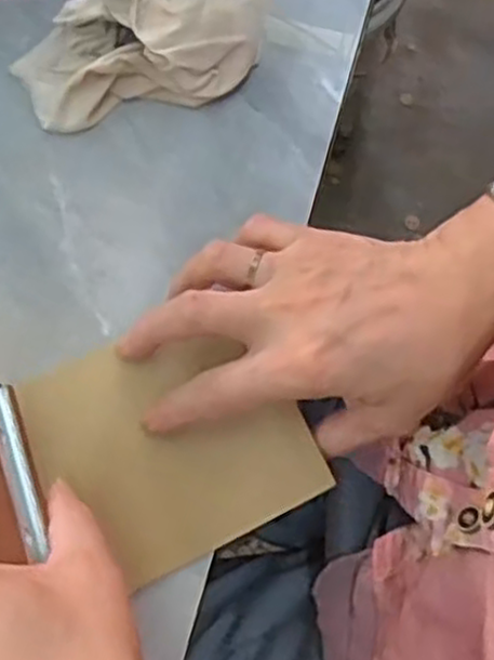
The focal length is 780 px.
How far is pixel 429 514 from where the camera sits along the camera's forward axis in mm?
381

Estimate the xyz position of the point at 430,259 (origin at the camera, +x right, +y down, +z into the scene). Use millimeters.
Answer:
(82, -32, 349)

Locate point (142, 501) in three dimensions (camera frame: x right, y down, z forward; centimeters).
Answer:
(-5.0, 8.0, 38.8)

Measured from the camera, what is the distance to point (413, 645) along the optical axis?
15.04 inches

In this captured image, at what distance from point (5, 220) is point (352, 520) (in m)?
0.26

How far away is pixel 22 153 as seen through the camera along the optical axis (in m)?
0.43

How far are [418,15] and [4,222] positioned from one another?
107.0 cm

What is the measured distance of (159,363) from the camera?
1.281ft

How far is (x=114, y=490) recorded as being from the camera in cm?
39.0

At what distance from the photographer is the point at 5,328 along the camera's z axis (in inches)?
15.97

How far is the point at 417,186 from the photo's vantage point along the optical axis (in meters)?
1.21

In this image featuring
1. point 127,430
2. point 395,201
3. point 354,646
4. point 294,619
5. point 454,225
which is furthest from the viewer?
point 395,201

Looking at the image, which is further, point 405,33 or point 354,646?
point 405,33

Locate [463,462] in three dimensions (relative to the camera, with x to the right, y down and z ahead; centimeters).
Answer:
(10.0, 6.0, 37.7)

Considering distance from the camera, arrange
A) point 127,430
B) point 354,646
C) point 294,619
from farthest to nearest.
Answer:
point 294,619 → point 354,646 → point 127,430

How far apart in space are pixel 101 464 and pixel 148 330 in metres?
0.08

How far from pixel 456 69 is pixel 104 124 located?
99.9 centimetres

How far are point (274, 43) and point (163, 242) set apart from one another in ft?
0.44

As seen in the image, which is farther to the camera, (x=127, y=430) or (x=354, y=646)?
(x=354, y=646)

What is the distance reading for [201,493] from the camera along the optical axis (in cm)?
38.8

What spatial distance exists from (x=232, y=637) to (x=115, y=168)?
293 millimetres

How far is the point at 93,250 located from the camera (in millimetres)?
415

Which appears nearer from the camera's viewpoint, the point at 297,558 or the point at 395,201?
the point at 297,558
